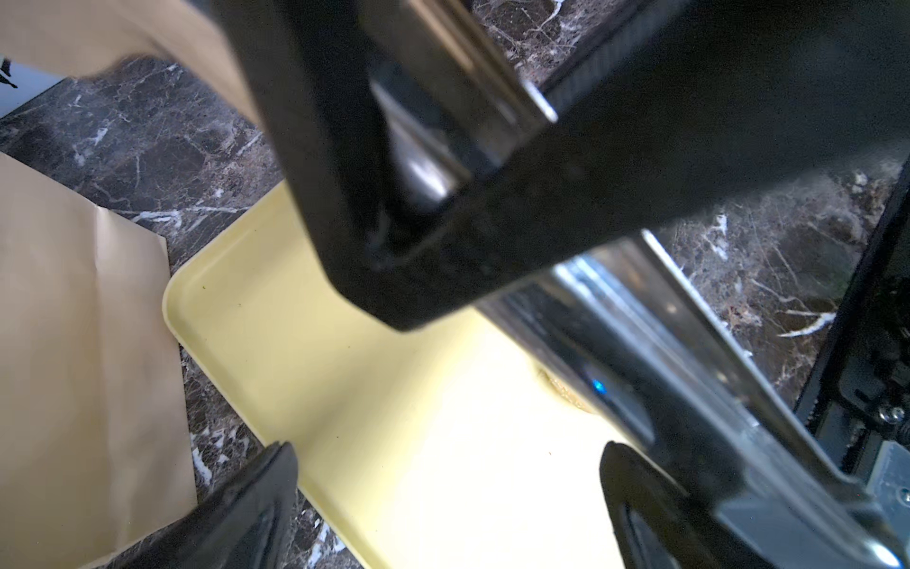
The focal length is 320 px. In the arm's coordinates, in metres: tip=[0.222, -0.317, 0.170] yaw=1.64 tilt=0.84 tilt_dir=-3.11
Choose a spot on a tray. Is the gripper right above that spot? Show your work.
Tray: pixel (447, 453)
Going straight down, the gripper lands at: (442, 429)
Error right in the image ~ 0.004 m
Error up in the image ~ -0.015 m
Image right, in the arm's axes = (cos(yaw), sin(yaw)) = (cos(1.64), sin(1.64)) = (-0.069, 0.998)
Image up, in the arm's axes = (-sin(yaw), cos(yaw)) = (-0.998, -0.069)
Move = error right * image right + error up * image up = 0.004 * (-0.069, 0.998) + (-0.015) * (-0.998, -0.069) = (0.015, 0.005) m
Goal = tip + move = (0.222, -0.317) + (0.015, 0.005) = (0.237, -0.312) m
Distance to move = sqrt(0.015**2 + 0.005**2) = 0.016 m
Lined up (within 0.02 m)? 0.016 < 0.02, so yes
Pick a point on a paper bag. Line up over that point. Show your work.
Paper bag: pixel (96, 463)
Going straight down, the gripper lands at: (442, 429)
Error right in the image ~ -0.193 m
Error up in the image ~ -0.013 m
Image right, in the arm's axes = (cos(yaw), sin(yaw)) = (cos(1.64), sin(1.64)) = (-0.069, 0.998)
Image up, in the arm's axes = (-sin(yaw), cos(yaw)) = (-0.998, -0.069)
Move = error right * image right + error up * image up = -0.193 * (-0.069, 0.998) + (-0.013) * (-0.998, -0.069) = (0.026, -0.192) m
Goal = tip + move = (0.222, -0.317) + (0.026, -0.192) = (0.248, -0.509) m
Distance to move = sqrt(0.026**2 + (-0.192)**2) = 0.194 m
Already lined up (within 0.02 m)? 0.194 >= 0.02, so no
